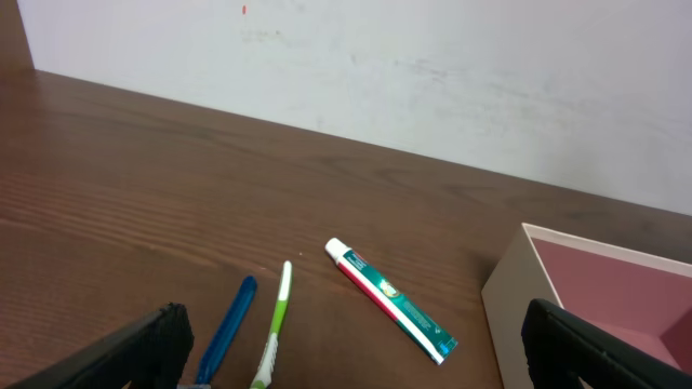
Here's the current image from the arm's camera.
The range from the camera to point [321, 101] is 58 cm.
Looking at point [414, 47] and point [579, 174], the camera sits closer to point [414, 47].
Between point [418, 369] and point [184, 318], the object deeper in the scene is point [418, 369].
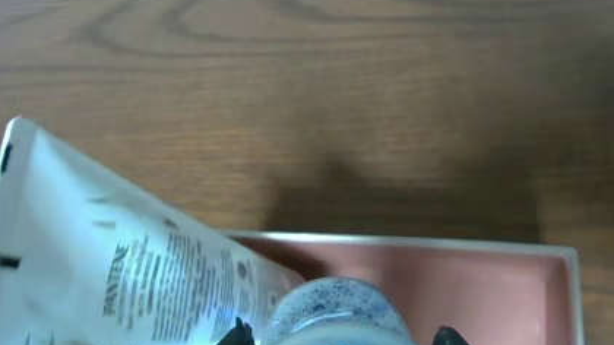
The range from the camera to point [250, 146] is 36 cm.
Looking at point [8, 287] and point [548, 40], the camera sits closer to point [8, 287].
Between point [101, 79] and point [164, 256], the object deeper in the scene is point [101, 79].
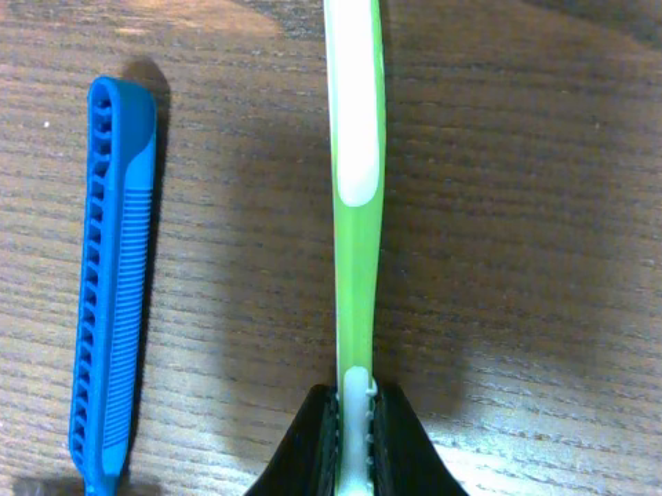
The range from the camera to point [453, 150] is 9 cm.
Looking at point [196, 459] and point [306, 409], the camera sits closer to point [306, 409].
